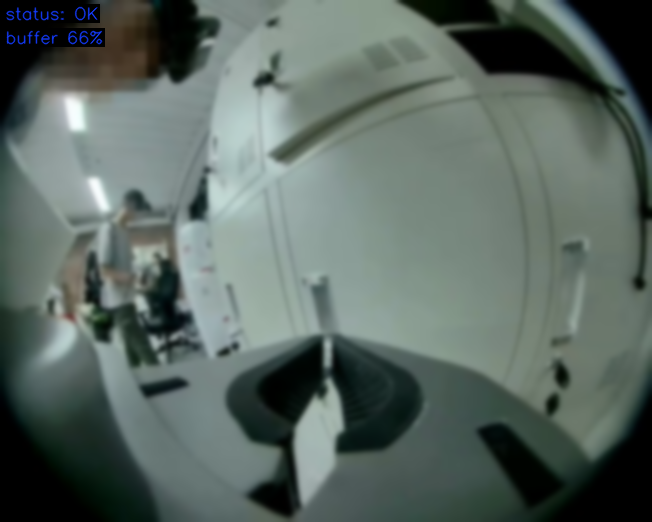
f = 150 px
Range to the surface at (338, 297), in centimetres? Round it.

18

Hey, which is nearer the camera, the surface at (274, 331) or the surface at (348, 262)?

surface at (348, 262)

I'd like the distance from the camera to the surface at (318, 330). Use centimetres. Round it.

21

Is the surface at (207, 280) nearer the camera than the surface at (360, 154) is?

No

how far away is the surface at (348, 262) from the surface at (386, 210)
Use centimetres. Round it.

7

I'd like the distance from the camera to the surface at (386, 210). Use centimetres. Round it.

14

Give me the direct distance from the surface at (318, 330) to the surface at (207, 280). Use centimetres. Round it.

134

